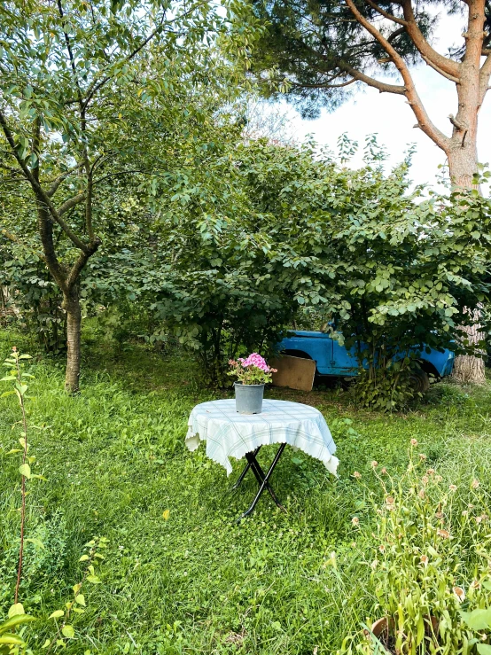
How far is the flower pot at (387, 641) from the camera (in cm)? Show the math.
Edges: (363, 632), (436, 632)
True size ≈ 26.3 cm
Size in the image = 436 - 363 = 73 px
Focal length ≈ 460 px
Distance = focal length * true size / size in the image = 460 * 26.3 / 73 = 165.7 cm
